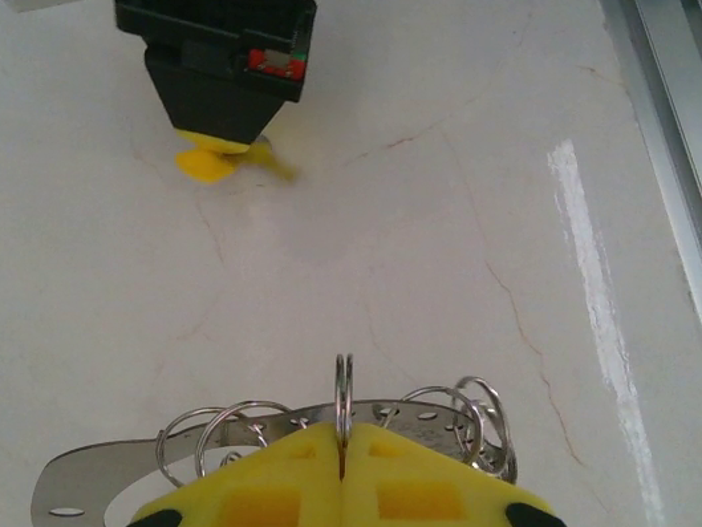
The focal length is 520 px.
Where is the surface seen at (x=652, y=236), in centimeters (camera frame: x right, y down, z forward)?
(14.0, -1.2, 24.6)

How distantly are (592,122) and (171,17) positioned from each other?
0.669 feet

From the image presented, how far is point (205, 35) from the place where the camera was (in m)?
0.172

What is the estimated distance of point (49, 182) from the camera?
0.292m

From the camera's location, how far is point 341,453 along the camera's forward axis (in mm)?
78

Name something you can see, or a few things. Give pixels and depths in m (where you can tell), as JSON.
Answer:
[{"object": "aluminium rail", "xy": [694, 126], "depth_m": 0.257}, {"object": "keyring", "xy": [435, 408]}]

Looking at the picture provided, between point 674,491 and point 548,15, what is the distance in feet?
0.782

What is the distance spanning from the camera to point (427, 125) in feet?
0.896

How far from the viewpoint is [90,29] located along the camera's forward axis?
1.042 feet

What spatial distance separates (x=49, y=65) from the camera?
31.4 centimetres

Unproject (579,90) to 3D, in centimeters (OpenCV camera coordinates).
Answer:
(11.7, -8.8, 26.8)

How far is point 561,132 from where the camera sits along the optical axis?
26.4cm

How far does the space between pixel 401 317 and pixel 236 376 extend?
84mm

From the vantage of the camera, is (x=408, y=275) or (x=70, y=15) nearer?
(x=408, y=275)

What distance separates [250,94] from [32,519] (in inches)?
8.78

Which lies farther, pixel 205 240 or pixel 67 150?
pixel 67 150

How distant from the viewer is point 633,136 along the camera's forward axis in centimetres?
25.9

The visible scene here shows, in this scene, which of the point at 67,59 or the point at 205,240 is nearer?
the point at 205,240
